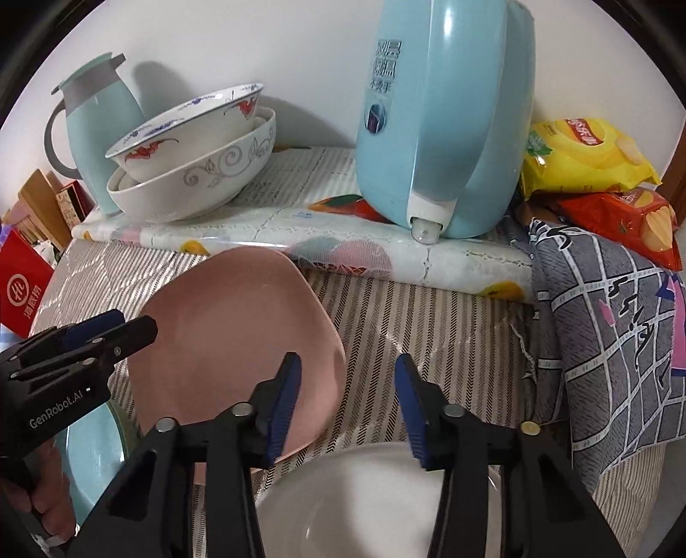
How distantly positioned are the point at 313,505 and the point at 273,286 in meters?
0.13

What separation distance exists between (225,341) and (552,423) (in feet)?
0.75

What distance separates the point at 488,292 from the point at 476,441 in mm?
130

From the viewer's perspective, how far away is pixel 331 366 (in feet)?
0.46

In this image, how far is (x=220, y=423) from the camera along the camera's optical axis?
6.7 cm

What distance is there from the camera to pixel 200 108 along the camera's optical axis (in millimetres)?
236

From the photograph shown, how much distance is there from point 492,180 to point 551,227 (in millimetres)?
53

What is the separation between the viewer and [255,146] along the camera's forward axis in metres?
0.19

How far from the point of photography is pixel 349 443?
0.454 feet

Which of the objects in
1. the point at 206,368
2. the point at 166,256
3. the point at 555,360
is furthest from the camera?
the point at 166,256

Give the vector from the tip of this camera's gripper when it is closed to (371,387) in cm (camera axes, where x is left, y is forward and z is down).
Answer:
(-1.3, 2.7, 2.2)

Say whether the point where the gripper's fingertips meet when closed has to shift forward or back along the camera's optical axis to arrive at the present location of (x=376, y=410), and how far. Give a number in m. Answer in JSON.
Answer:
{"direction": "forward", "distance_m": 0.019}

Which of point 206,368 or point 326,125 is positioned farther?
point 326,125

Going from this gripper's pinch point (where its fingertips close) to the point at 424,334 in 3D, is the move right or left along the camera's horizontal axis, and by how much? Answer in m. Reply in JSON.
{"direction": "right", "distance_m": 0.050}

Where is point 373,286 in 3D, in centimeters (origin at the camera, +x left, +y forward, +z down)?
(-1.8, 19.2, -0.4)

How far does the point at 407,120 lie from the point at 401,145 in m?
0.02

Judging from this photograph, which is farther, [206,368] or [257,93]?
[257,93]

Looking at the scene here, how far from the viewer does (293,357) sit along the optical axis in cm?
10.8

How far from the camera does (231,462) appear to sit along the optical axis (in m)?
0.05

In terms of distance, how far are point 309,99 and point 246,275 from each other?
9.26 inches

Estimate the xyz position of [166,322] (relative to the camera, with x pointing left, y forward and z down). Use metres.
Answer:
(0.133, 0.159, 0.022)

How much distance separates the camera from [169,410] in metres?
0.13

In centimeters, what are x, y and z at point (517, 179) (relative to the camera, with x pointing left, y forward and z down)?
(-14.1, 17.2, -9.4)

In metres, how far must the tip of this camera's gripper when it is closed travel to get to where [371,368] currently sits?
0.04

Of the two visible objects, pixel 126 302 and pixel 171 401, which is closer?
pixel 171 401

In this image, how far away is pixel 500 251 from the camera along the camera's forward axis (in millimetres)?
169

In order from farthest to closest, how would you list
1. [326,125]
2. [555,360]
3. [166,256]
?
[326,125] > [166,256] > [555,360]
